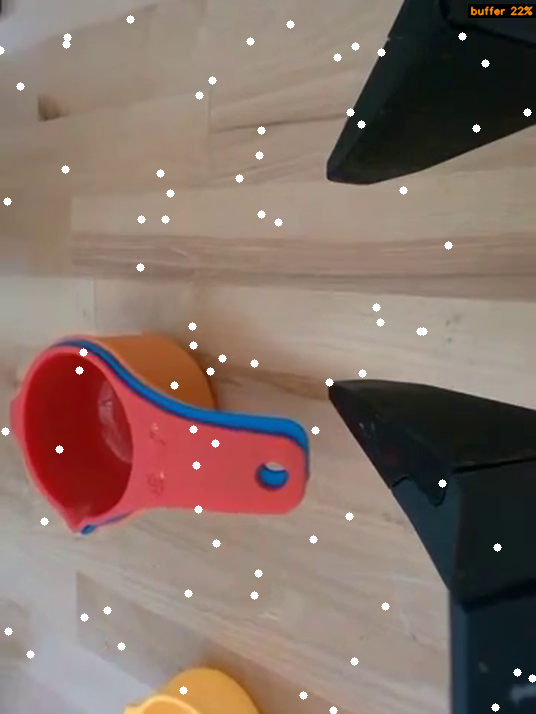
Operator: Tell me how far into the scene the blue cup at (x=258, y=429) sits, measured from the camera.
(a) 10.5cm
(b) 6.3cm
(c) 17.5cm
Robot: (c) 17.5cm
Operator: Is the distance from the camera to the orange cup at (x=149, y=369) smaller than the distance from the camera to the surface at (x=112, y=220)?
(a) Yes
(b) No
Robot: (a) Yes
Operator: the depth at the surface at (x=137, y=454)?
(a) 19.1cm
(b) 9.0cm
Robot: (a) 19.1cm
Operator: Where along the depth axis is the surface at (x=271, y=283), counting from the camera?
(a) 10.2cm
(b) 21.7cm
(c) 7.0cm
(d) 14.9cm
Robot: (b) 21.7cm
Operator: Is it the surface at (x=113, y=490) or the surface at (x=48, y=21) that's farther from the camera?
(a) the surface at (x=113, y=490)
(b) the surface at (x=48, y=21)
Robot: (b) the surface at (x=48, y=21)
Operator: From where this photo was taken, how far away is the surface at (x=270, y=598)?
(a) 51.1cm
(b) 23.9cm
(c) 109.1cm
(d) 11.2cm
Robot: (b) 23.9cm
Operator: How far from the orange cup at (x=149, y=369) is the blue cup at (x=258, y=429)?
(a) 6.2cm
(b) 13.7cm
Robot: (a) 6.2cm
